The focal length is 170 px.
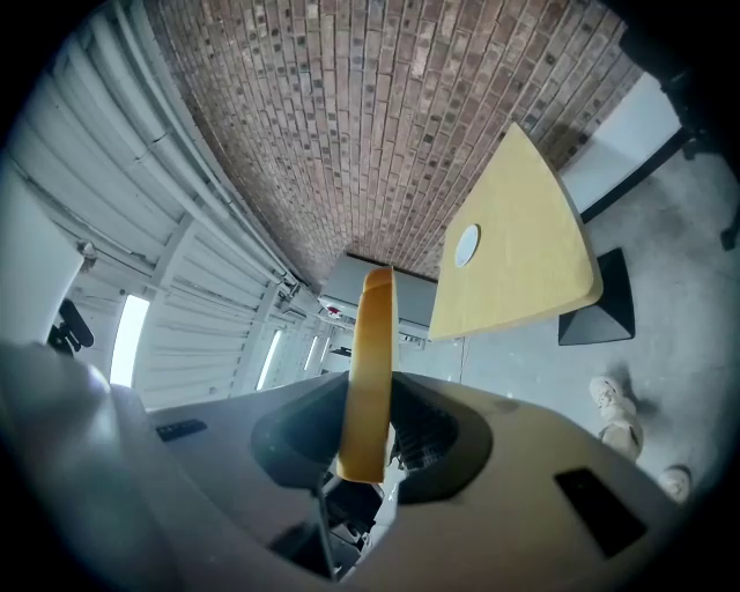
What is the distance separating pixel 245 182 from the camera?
1.226 metres

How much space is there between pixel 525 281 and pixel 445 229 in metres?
1.058

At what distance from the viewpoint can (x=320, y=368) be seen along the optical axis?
16.056 ft

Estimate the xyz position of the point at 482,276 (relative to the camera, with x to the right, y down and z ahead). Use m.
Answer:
(0.304, -0.041, 0.433)

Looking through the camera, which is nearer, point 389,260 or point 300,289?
point 389,260

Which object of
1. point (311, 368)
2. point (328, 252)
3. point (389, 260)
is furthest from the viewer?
point (311, 368)

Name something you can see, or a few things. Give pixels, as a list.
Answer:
- shoe (613,406)

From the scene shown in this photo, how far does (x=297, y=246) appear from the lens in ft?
7.451

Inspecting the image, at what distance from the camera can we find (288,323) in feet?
14.631

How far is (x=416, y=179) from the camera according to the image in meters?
0.890

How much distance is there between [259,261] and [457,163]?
2467mm

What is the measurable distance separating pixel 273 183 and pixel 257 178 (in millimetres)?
170

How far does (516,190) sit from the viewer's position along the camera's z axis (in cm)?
33.6

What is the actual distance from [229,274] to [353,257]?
180.7 centimetres

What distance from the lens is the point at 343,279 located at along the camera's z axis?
6.160ft

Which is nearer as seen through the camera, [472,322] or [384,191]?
[472,322]

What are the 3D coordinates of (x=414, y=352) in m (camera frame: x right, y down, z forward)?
(0.797, 1.141, 3.142)

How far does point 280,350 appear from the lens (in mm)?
4611
